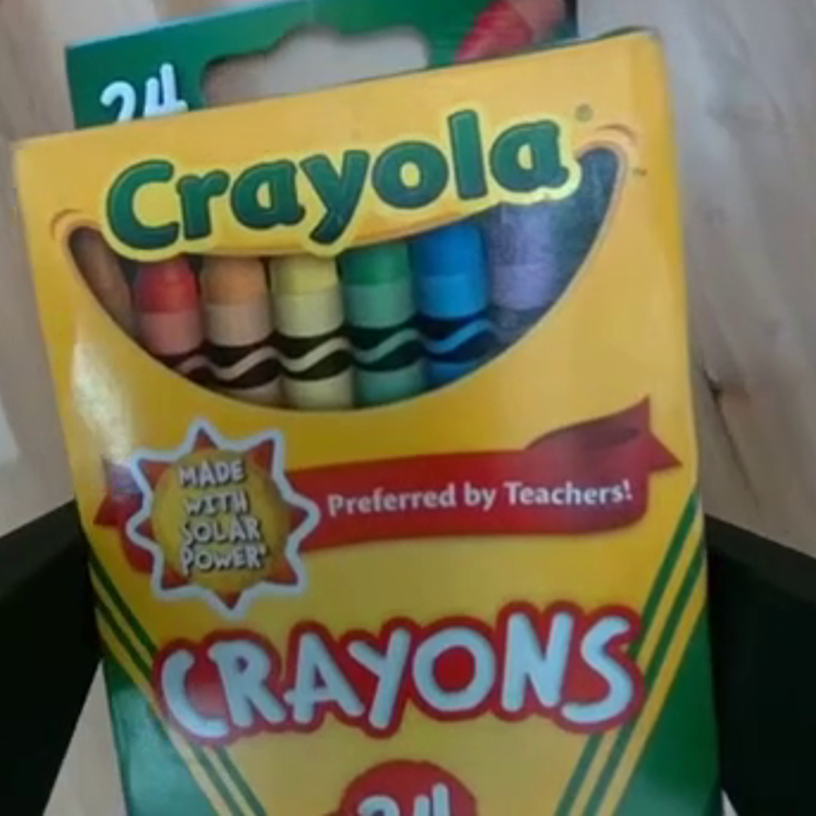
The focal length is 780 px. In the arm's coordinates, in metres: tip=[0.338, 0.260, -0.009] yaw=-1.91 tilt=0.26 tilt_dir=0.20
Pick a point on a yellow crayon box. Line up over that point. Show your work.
Yellow crayon box: at (350, 438)
Spot straight below the gripper: (376, 522)
Offset right in the image ≈ -0.002 m
Offset up in the image ≈ 0.017 m
Image right, in the arm's axes = (cos(yaw), sin(yaw)) = (cos(-1.91), sin(-1.91)) = (-0.333, -0.943)
Image up, in the arm's axes = (-sin(yaw), cos(yaw)) = (0.943, -0.333)
Move = offset right · image right + offset up · image up = -0.002 · (-0.333, -0.943) + 0.017 · (0.943, -0.333) = (0.017, -0.004) m
New position = tip + move = (0.338, 0.260) + (0.017, -0.004) = (0.355, 0.256) m
Length of the move = √(0.017² + (-0.004)²) = 0.017 m
Lined up to begin with (within 0.02 m)? 0.017 < 0.02, so yes
